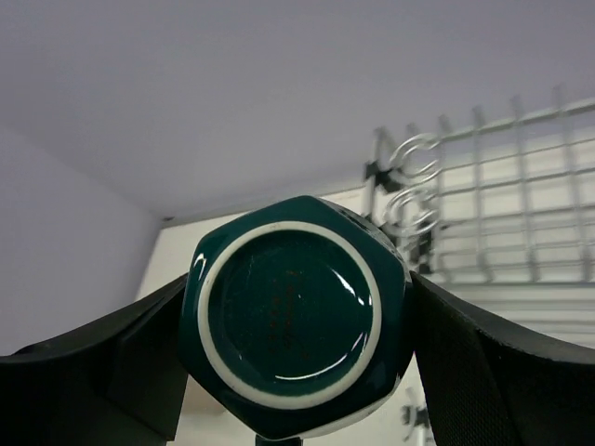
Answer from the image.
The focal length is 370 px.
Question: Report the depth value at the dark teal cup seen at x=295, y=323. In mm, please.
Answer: 95 mm

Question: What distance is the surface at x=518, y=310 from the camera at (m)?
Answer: 0.43 m

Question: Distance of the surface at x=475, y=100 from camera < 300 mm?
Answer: nope

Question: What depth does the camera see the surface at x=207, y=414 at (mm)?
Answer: 610 mm

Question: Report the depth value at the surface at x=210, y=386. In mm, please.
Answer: 92 mm

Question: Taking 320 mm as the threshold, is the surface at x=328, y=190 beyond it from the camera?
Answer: yep

